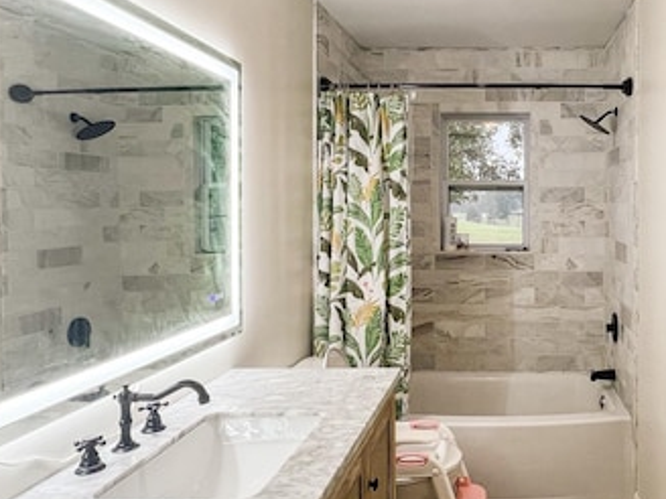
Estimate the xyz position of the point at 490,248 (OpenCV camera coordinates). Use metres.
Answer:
(1.00, -0.01, 3.61)

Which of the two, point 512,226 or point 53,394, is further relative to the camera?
point 512,226

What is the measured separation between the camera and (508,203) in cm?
361

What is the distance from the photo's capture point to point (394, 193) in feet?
9.55

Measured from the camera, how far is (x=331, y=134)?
2.94 m

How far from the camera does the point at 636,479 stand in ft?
8.36

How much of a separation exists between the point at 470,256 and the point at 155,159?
2.31 m

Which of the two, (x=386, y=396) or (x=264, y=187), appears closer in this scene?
(x=386, y=396)

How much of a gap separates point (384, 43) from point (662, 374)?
8.10ft

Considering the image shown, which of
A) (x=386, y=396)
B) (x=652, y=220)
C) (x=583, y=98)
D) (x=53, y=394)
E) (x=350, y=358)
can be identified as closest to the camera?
(x=53, y=394)

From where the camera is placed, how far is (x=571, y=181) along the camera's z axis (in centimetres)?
346

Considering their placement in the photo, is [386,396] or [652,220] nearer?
[386,396]

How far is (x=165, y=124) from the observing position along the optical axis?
5.90 ft

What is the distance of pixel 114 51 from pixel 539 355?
9.38ft

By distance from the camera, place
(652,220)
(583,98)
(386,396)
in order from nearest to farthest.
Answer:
(386,396)
(652,220)
(583,98)

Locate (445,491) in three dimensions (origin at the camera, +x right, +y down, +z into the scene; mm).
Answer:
(438, 932, 2214)

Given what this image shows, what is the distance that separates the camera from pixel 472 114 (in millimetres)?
3629

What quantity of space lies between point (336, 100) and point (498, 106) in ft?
3.89

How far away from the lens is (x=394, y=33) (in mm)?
3400

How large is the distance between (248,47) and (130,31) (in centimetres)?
71

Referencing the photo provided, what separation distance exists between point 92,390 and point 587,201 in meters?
2.93

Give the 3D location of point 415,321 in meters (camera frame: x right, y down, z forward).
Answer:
(0.53, 0.45, 3.69)

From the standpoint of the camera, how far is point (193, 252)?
1927 millimetres
